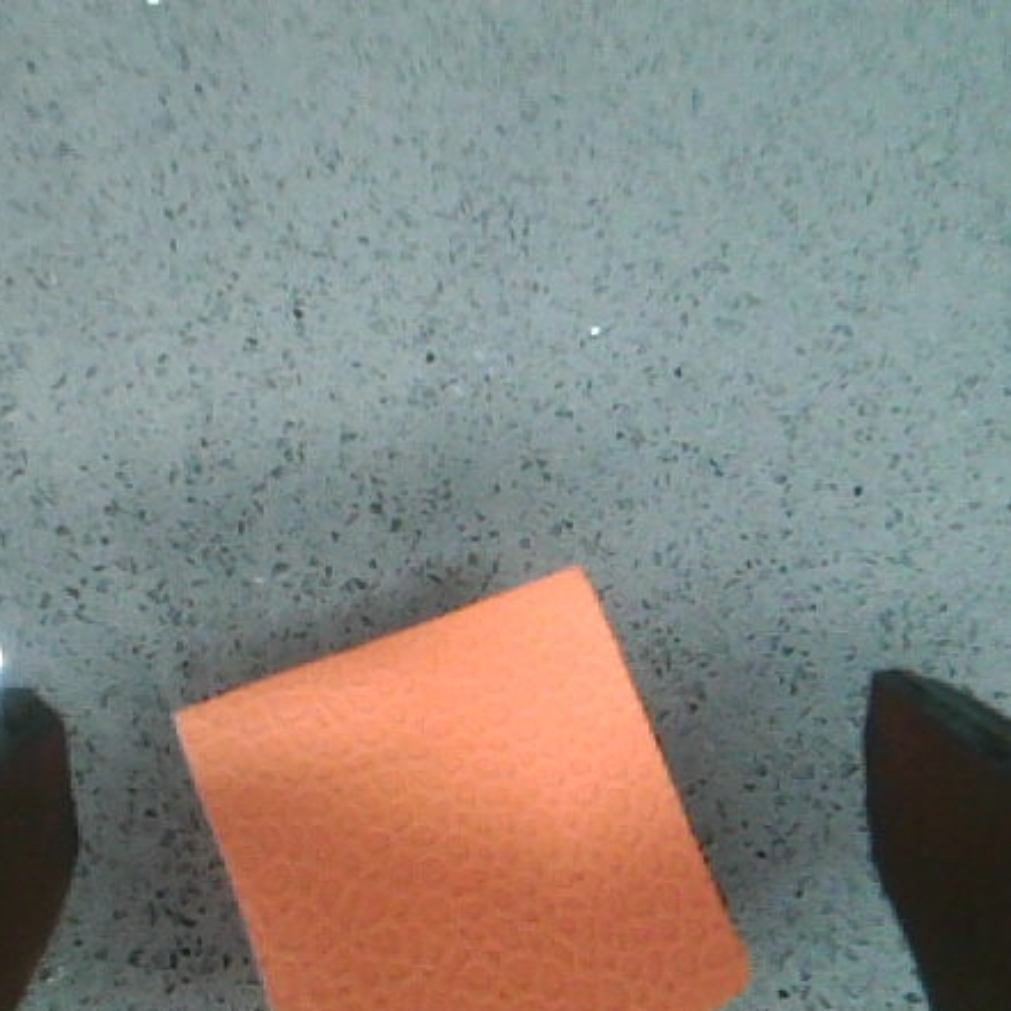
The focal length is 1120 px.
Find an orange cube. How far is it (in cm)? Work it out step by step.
Pixel: (480, 904)
Endpoints: (253, 941), (671, 790)
Span in pixels = √((671 - 253)² + (941 - 790)²) = 444 px
Physical span ≈ 5.6 cm
Distance = focal length · physical span / span in pixels = 1120 · 5.6 / 444 = 14.1 cm
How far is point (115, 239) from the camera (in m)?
0.235
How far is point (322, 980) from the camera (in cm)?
13.4
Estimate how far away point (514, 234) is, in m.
0.252
